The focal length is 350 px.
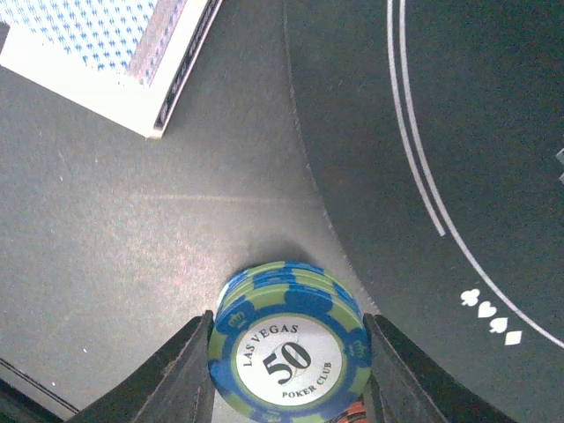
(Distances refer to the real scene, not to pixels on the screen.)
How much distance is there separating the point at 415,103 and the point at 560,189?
0.266ft

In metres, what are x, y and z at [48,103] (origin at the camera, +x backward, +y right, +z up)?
(-0.155, -0.105, 0.050)

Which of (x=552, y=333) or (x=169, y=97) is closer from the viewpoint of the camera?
(x=169, y=97)

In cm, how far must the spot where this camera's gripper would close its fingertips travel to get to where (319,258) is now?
7.5

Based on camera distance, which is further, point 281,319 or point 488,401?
point 488,401

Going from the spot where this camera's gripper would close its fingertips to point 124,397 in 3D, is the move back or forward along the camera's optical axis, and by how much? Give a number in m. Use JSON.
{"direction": "back", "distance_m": 0.041}

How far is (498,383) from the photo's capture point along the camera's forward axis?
0.177 metres

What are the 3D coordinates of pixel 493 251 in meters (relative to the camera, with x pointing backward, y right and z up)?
(-0.165, 0.104, -0.019)

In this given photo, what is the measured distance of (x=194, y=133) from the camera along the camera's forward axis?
0.157 meters

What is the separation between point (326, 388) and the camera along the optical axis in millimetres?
84

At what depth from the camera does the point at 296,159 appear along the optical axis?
15.9cm

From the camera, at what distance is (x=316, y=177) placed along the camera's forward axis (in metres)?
0.160

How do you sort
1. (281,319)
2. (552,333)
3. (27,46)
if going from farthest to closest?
1. (552,333)
2. (27,46)
3. (281,319)

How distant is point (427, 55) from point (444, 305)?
0.388ft

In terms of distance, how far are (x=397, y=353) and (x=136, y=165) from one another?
0.450 feet

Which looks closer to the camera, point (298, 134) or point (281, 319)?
point (281, 319)

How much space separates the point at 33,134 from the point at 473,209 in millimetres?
208

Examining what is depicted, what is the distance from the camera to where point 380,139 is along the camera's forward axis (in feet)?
0.514

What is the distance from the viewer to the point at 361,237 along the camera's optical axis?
0.164m

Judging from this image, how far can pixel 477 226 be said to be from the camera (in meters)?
0.163

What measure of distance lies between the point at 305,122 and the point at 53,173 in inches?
4.73

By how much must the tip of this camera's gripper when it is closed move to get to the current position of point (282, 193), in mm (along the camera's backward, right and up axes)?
(-66, -1, 42)

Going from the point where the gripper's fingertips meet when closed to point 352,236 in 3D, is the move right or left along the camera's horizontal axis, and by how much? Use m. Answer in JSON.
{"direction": "right", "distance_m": 0.032}

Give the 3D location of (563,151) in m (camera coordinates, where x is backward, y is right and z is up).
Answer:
(-0.157, 0.131, 0.028)

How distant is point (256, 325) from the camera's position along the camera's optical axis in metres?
0.081

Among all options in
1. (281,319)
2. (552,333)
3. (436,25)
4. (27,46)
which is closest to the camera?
(281,319)

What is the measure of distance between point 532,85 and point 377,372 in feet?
0.517
